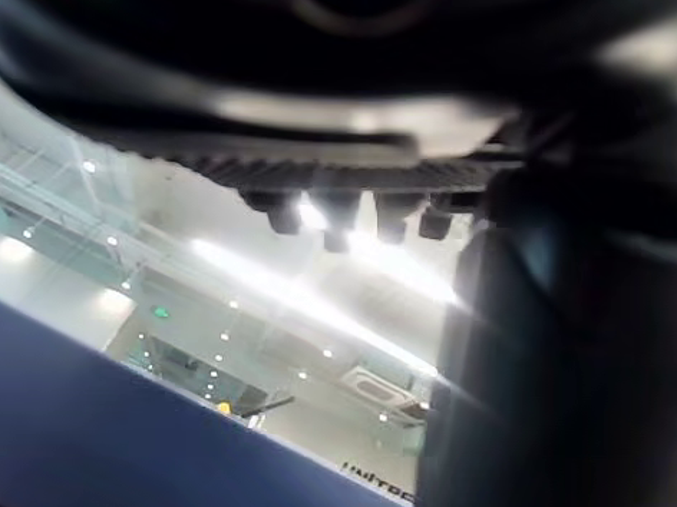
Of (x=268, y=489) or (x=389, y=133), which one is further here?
(x=268, y=489)

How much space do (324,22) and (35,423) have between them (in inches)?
2.96

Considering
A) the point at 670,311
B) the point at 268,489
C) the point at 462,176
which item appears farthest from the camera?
the point at 268,489

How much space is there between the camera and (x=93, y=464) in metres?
0.067

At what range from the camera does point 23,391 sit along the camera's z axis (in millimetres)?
95

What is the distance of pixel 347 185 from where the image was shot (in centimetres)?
7.3

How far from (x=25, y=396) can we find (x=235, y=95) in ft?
0.243

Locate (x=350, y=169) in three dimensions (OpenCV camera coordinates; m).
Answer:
(0.002, -0.013, 0.069)

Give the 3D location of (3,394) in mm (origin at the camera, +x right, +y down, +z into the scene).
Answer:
(-61, 26, 82)

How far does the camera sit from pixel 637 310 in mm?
45

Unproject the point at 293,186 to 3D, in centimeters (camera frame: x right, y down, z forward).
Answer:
(-0.8, -1.1, 7.5)

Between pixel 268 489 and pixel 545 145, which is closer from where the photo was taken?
pixel 545 145

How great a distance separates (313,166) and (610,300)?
0.151 feet

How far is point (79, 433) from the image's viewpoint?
7.3 cm

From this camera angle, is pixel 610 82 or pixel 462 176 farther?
pixel 462 176

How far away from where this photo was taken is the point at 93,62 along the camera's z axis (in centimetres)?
5.0

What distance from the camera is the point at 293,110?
53mm

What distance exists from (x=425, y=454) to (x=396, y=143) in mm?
47

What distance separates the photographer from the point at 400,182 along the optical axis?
0.070 m

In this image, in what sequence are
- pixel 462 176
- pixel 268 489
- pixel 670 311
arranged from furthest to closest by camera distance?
1. pixel 268 489
2. pixel 462 176
3. pixel 670 311

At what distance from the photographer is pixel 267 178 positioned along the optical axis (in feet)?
0.238

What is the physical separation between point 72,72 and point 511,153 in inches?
2.10
